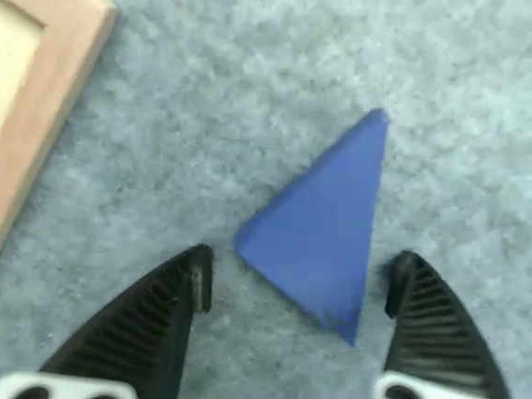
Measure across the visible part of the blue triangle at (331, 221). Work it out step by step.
True size ≈ 2.8 cm
Edges: (260, 211), (372, 227)
Apparent size = sqrt((372 - 260)^2 + (227 - 211)^2) = 113 px
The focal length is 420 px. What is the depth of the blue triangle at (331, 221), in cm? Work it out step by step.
Depth = focal length * true size / apparent size = 420 * 2.8 / 113 = 10.4 cm
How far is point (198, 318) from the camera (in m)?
0.124
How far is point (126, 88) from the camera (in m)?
0.101
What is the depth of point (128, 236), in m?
0.115
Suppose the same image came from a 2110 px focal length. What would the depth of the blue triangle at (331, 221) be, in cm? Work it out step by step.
Depth = focal length * true size / apparent size = 2110 * 2.8 / 113 = 52.3 cm
